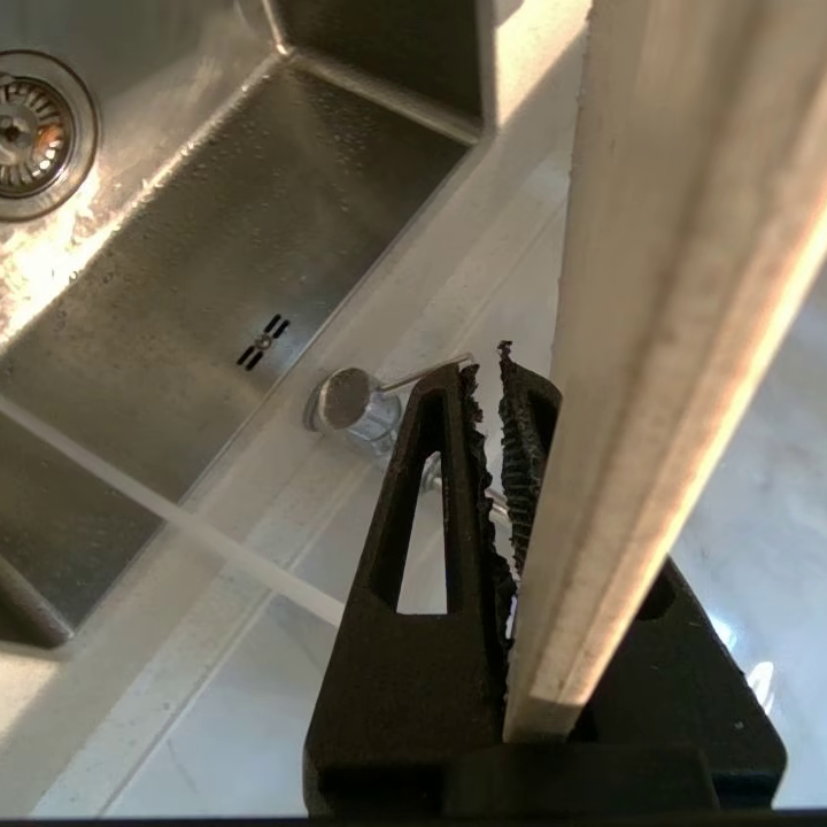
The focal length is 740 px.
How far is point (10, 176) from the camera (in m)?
0.480
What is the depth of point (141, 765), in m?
0.526
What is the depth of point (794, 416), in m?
0.589
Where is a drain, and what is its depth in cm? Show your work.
Pixel: (16, 116)
Opposite edges: (16, 52), (16, 219)
Size in the image = 219 - 52 = 167 px
Physical size ≈ 10.5 cm
Distance from the camera = focal length * physical size / size in the image = 740 * 10.5 / 167 = 46.5 cm
